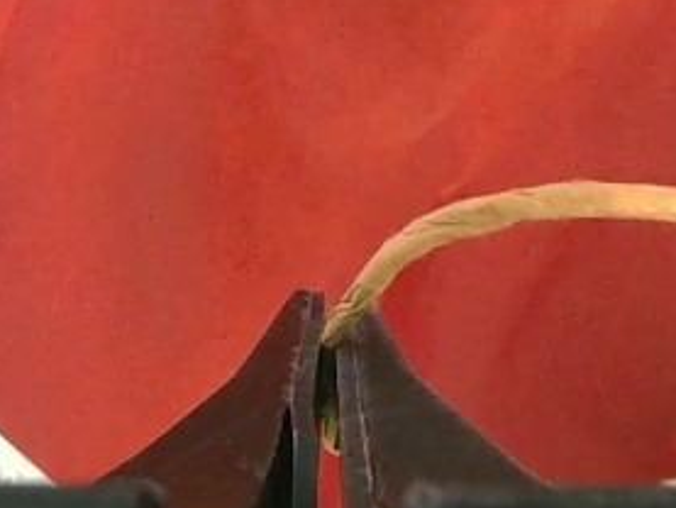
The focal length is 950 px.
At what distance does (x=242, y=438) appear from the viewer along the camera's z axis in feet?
0.298

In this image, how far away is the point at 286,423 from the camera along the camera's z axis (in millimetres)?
96

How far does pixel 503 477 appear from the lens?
81 mm

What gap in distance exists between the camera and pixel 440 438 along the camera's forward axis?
9.1 centimetres
